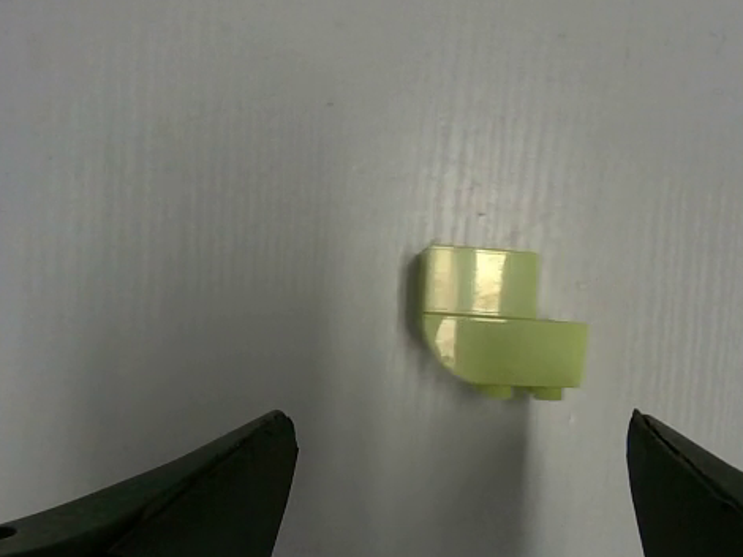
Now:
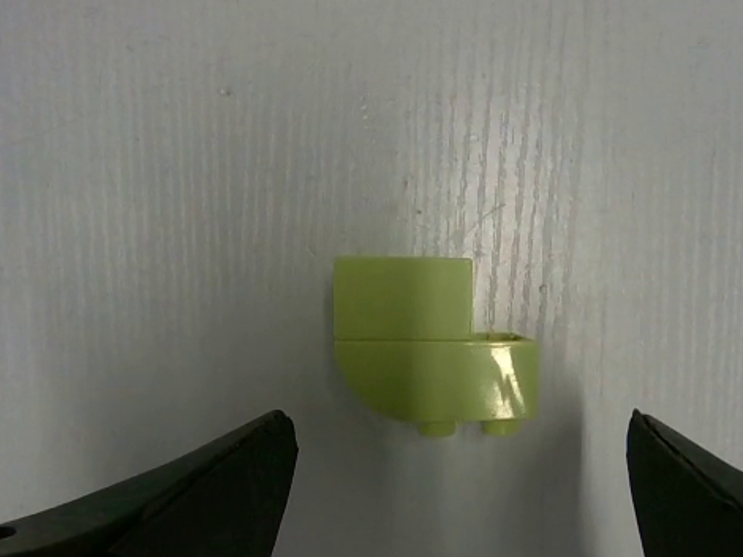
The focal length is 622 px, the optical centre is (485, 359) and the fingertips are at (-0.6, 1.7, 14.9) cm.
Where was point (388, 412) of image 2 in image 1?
[467, 376]
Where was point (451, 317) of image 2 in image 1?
[521, 299]
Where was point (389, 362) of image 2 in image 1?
[470, 334]
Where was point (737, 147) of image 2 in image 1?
[741, 179]
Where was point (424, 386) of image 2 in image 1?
[497, 356]
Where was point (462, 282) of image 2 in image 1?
[531, 271]
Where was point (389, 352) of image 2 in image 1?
[470, 325]
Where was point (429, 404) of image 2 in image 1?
[501, 370]
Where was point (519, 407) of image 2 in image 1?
[571, 378]
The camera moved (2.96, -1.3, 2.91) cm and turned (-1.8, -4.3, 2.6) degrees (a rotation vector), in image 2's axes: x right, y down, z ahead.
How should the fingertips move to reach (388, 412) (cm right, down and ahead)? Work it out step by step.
In image 1: (467, 376)
Lens distortion: small
Without the rotation = (467, 376) rotated by (1.8, 4.3, -2.6) degrees = (514, 356)
Shift in x = 514 - 388 = 126 px
Pixels from centre = 514 - 485 = 29 px
Depth = (focal length × move right - pixels from centre × move ahead) / shift = (622 × 2.96 - 29 × 2.91) / 126 = (1841.12 - 84.39) / 126 = 1756.73 / 126 = 13.9 cm
Right of the camera = (x - centre x) × depth / focal length = (388 - 485) × 13.9 / 622 = -2.2 cm
Down from the camera = (y - centre y) × depth / focal length = (412 - 359) × 13.9 / 622 = 1.2 cm
Offset = (right, down, depth) - fingertips = (-2.2, 1.2, 13.9) - (-0.6, 1.7, 14.9) = (-1.6, -0.5, -1.0) cm
If I closed now, would that point be between the fingertips? maybe
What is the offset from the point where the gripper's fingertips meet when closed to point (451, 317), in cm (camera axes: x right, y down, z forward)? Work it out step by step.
In image 1: (521, 299)
Lens distortion: small
Without the rotation = (521, 299) rotated by (1.8, 4.3, -2.6) degrees = (565, 276)
Shift in x = 565 - 451 = 114 px
Pixels from centre = 565 - 485 = 80 px
Depth = (focal length × move right - pixels from centre × move ahead) / shift = (622 × 2.96 - 80 × 2.91) / 114 = (1841.12 - 232.8) / 114 = 1608.32 / 114 = 14.1 cm
Right of the camera = (x - centre x) × depth / focal length = (451 - 485) × 14.1 / 622 = -0.8 cm
Down from the camera = (y - centre y) × depth / focal length = (317 - 359) × 14.1 / 622 = -1.0 cm
Offset = (right, down, depth) - fingertips = (-0.8, -1.0, 14.1) - (-0.6, 1.7, 14.9) = (-0.2, -2.7, -0.8) cm
If I closed now, would that point be between the fingertips? no
